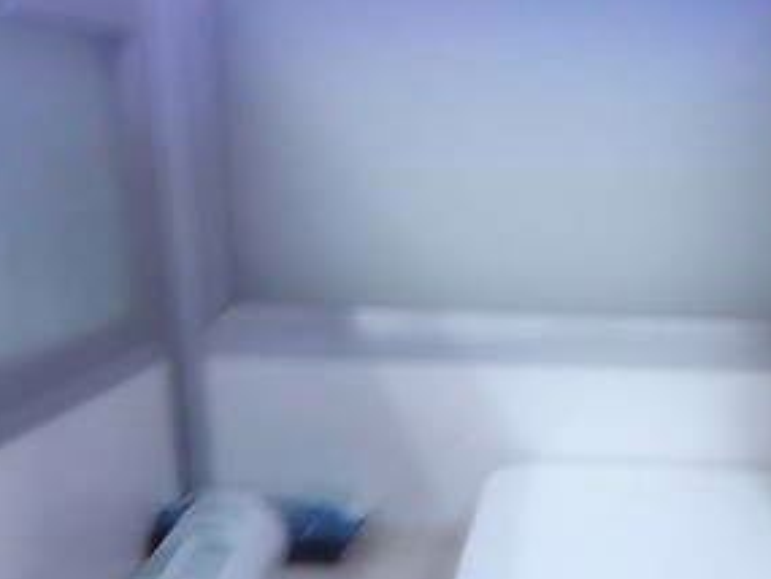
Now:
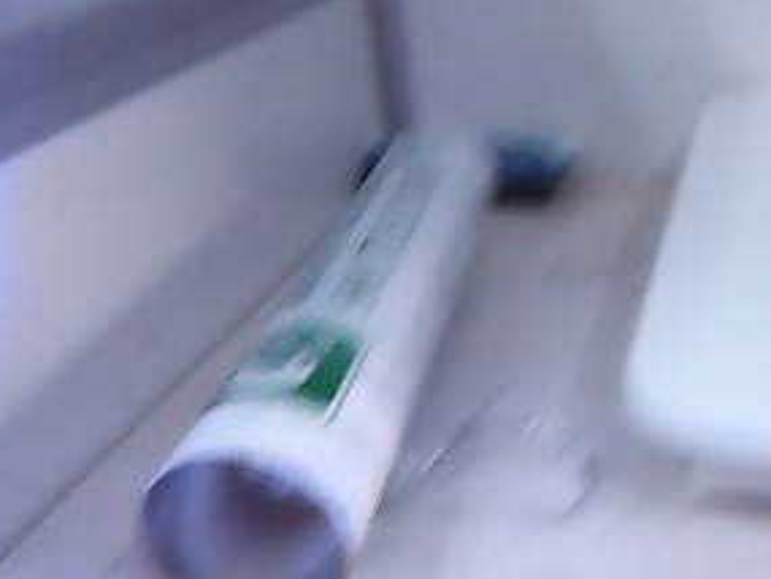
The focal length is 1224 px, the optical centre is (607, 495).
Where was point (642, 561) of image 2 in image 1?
out of view
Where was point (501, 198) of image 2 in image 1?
[291, 561]
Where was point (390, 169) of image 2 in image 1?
[181, 541]
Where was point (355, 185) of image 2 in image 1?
[147, 550]
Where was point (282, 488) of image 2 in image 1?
out of view
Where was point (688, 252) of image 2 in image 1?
out of view
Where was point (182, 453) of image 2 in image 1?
out of view
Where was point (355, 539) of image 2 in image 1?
out of view
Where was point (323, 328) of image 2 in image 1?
out of view
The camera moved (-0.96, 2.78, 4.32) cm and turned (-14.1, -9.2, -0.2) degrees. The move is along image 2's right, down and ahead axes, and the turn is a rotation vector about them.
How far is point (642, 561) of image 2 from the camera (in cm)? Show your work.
In image 1: out of view, so can't triangulate
Depth ~ 44.7 cm
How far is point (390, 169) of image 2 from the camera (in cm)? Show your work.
In image 1: (181, 541)
Lens distortion: small
Corrected for the turn = (181, 541) rotated by (14.1, 9.2, 0.2) degrees = (386, 239)
Shift in y = 239 - 169 = 70 px
Pixels from centre = 239 - 495 = -256 px
Depth = (focal length * move down - pixels from centre * move ahead) / shift = (1224 * 2.78 - (-256) * 4.32) / 70 = (3402.72 - (-1105.92)) / 70 = 4508.64 / 70 = 64.4 cm
